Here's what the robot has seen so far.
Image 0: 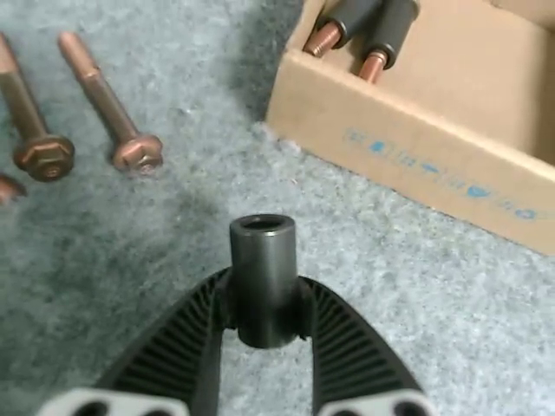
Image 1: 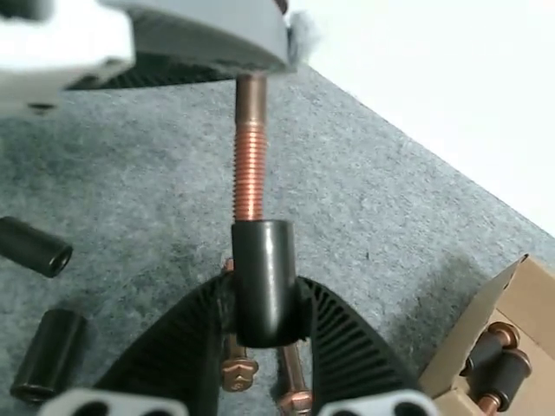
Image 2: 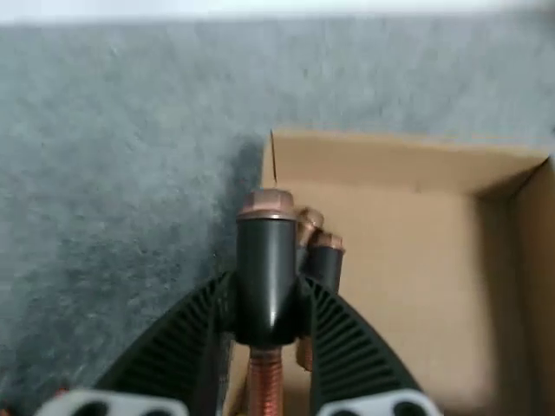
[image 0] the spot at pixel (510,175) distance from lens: 0.143 m
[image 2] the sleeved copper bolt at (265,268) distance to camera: 0.120 m
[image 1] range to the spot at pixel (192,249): 0.233 m
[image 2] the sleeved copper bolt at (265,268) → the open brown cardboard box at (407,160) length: 0.139 m
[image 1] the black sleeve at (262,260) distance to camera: 0.117 m
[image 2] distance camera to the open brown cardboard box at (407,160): 0.227 m
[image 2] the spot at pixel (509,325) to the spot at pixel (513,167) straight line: 0.088 m
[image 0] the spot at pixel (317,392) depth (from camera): 0.080 m
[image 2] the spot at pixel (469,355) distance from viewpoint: 0.209 m
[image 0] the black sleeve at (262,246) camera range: 0.108 m
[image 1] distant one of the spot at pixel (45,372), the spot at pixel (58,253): the spot at pixel (58,253)
